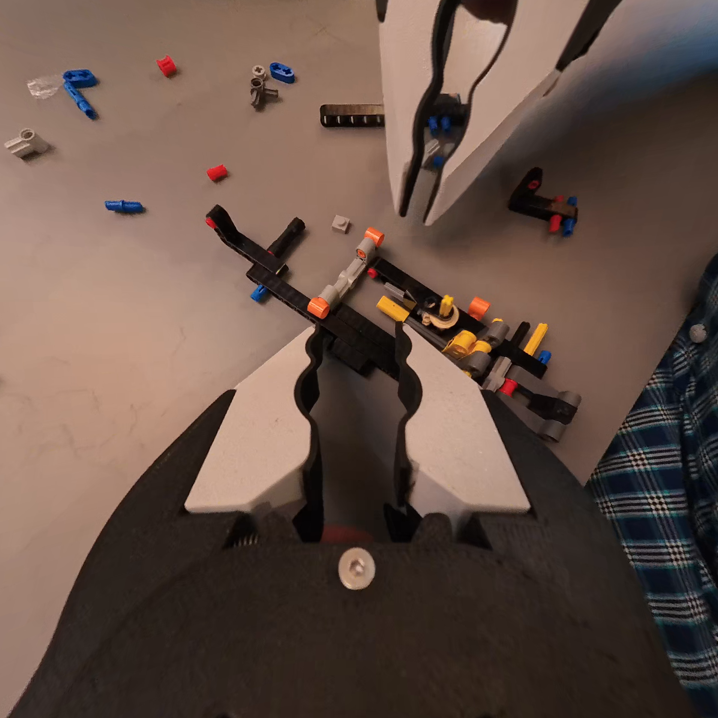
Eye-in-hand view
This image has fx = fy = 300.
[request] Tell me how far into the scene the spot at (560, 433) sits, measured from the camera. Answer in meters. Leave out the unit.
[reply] 0.140
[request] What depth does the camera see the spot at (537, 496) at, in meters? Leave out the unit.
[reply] 0.064
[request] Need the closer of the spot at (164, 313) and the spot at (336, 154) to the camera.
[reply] spot at (164, 313)
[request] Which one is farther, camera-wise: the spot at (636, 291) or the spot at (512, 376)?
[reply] spot at (636, 291)
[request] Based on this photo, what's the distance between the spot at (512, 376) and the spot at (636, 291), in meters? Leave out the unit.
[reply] 0.100
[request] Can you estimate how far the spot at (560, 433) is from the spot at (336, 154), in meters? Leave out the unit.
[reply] 0.193
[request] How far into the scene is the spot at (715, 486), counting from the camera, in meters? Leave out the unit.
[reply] 0.136
